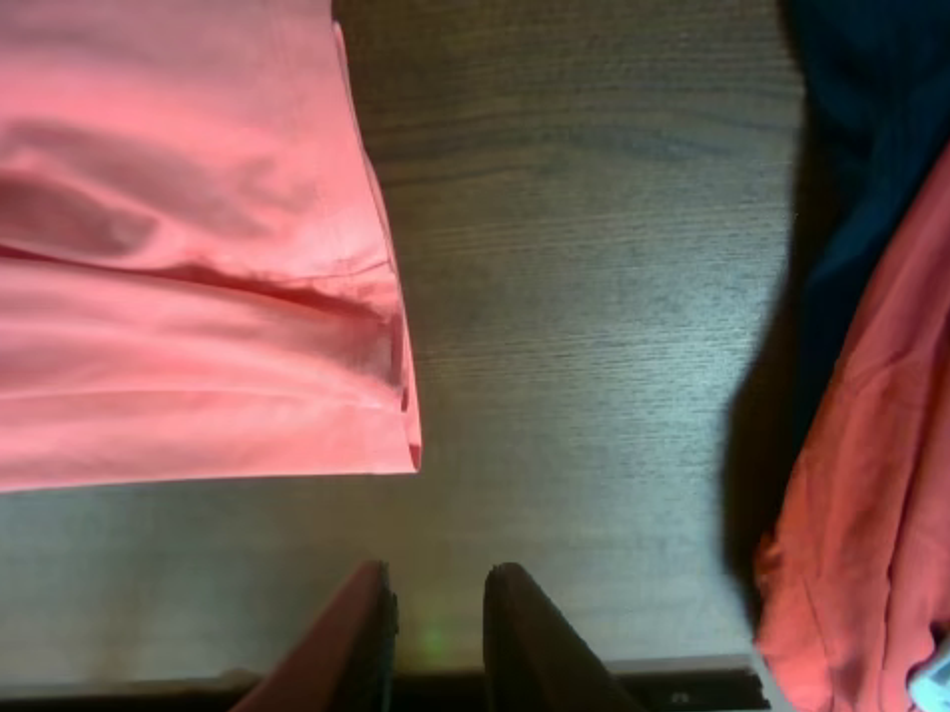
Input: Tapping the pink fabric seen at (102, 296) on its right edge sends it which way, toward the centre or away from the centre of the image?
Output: away from the centre
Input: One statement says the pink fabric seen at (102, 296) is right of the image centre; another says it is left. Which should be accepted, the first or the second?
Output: the second
